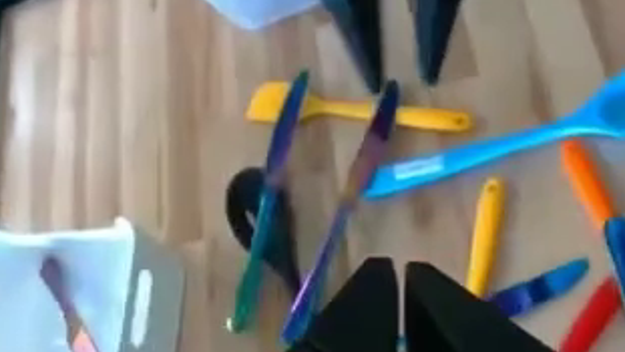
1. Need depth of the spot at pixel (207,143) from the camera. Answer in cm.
61.4
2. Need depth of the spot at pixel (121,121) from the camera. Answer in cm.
66.9
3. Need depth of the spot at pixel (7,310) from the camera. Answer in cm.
57.7
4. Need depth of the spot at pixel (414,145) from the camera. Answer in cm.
52.3
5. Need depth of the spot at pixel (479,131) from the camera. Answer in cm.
50.4
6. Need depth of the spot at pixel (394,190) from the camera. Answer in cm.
50.9
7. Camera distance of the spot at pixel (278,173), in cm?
54.8
